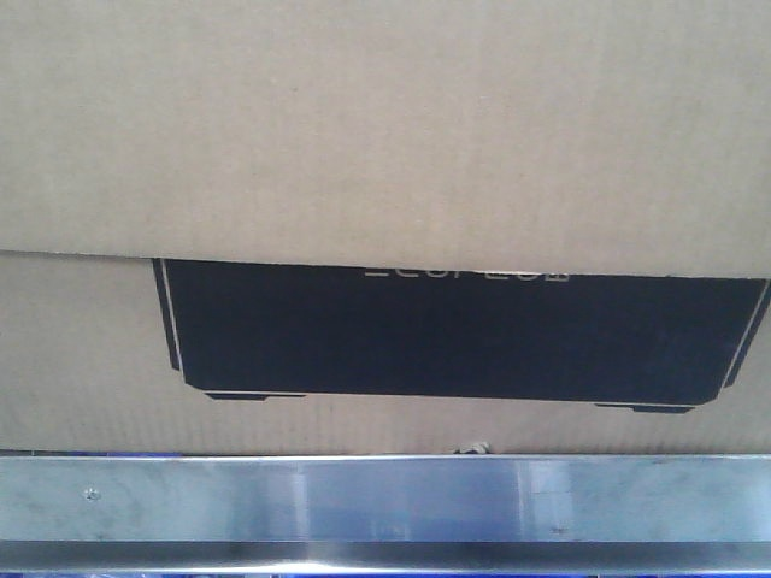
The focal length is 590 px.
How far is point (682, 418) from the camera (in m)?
0.282
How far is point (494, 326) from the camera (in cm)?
25.5
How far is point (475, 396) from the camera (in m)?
0.275
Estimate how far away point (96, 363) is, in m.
0.263
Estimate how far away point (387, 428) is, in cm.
28.5
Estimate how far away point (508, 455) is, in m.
0.292
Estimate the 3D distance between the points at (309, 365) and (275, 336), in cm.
2.1
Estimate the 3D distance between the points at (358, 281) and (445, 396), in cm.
7.3
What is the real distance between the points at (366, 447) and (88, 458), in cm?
13.9
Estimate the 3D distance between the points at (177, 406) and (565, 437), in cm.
18.7
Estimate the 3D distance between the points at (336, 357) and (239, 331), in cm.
4.4
